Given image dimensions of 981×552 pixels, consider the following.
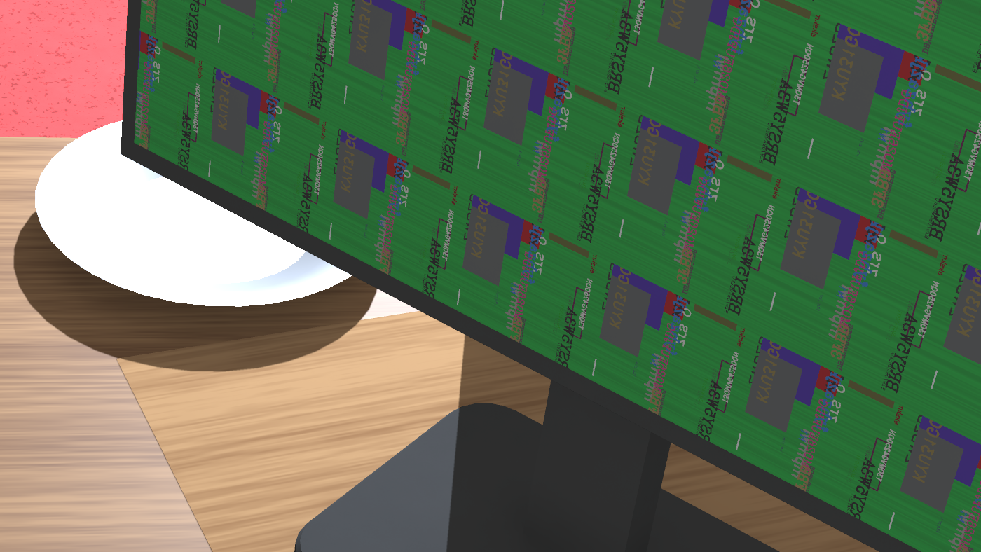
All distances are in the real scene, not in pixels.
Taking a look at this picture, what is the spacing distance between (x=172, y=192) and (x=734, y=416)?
1.503ft

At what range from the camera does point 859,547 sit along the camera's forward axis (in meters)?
1.164

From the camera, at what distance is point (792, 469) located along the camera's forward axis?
995 mm

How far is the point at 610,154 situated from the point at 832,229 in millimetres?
106

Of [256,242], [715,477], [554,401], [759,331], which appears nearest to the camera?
[759,331]

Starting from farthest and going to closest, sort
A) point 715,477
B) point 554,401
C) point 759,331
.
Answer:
point 715,477 → point 554,401 → point 759,331

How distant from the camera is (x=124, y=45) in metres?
2.691

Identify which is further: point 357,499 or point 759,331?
point 357,499

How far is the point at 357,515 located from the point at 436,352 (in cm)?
15.7

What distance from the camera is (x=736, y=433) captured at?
1.005 metres

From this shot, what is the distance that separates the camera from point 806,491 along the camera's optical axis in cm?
99.6

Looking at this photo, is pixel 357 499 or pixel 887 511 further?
pixel 357 499

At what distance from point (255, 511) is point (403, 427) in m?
0.104

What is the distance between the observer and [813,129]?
36.09 inches

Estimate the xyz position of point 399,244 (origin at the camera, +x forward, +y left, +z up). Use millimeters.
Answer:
(1076, 42, 15)

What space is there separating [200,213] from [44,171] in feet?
0.299

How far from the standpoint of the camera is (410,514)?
1124 millimetres

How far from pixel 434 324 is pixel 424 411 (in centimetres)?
7.8

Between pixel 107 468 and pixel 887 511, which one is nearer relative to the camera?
pixel 887 511

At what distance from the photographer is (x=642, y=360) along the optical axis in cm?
101.9

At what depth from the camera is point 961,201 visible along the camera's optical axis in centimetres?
89.1

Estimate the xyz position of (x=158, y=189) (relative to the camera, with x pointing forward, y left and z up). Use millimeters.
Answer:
(1340, 193, 50)

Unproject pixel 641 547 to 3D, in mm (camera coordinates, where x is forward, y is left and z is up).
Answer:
(1107, -72, -130)
